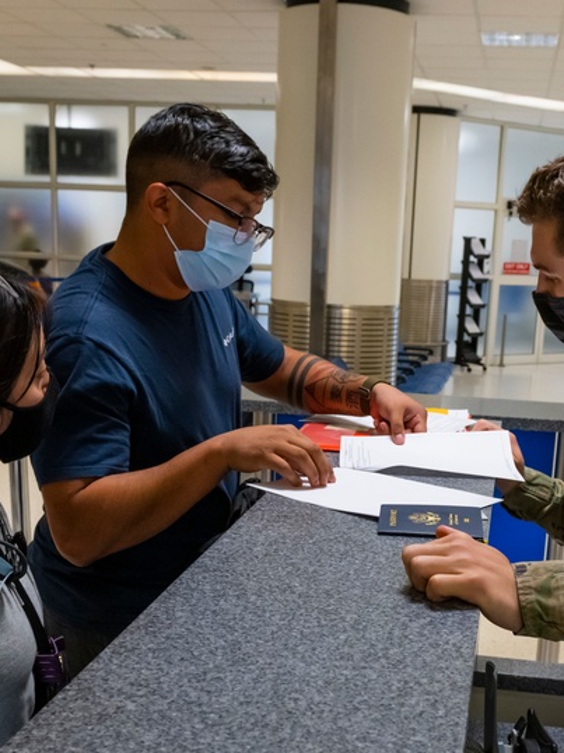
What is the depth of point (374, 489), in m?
1.26
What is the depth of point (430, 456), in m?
1.48
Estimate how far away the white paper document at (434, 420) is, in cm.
182.2
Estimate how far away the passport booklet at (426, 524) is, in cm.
112.4
